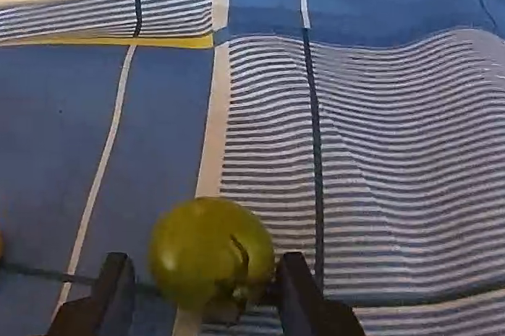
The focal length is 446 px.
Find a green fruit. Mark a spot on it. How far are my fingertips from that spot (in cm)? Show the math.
Where the fingertips would meet: pixel (207, 266), depth ~ 12.9 cm
Green fruit: pixel (211, 263), depth ~ 10.3 cm
Ahead = object depth - fingertip depth = 10.3 - 12.9 = -2.6 cm
Right of the fingertips ~ 0.1 cm
Down from the fingertips ~ -0.8 cm
Distance = sqrt(ahead**2 + right**2 + down**2) = sqrt((-2.6)**2 + 0.1**2 + (-0.8)**2) = 2.7 cm
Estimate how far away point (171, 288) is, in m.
0.106
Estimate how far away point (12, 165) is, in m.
0.164
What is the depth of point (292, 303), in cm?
9.9
